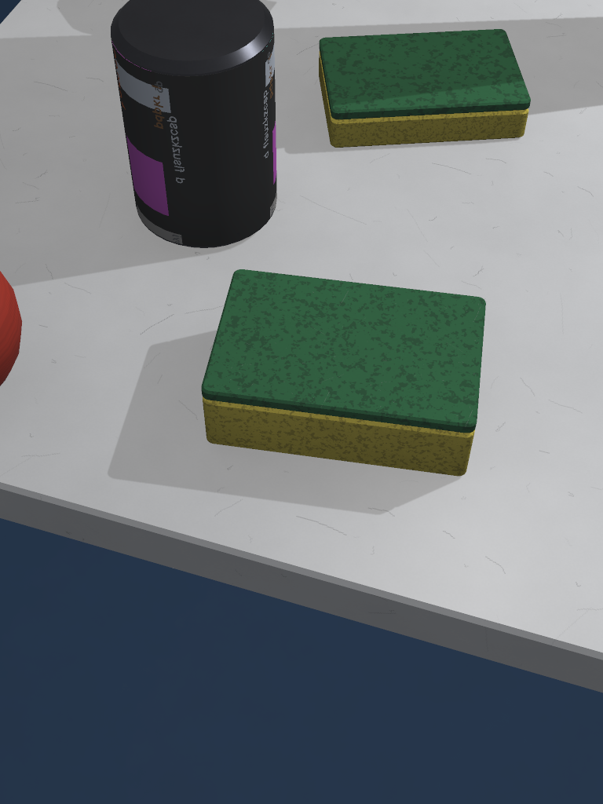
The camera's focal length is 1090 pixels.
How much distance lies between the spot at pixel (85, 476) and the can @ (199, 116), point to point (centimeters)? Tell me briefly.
Roughly 16.8 cm.

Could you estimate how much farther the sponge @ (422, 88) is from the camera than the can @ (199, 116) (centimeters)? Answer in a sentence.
The sponge @ (422, 88) is farther by 11.1 cm.

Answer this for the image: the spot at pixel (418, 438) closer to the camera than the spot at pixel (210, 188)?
yes

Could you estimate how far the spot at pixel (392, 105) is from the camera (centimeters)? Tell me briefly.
59.2 cm from the camera.

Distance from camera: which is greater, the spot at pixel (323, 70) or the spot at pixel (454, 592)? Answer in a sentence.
My answer is the spot at pixel (323, 70).

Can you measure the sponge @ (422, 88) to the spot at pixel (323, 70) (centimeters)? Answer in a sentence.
It's about 6.1 cm.

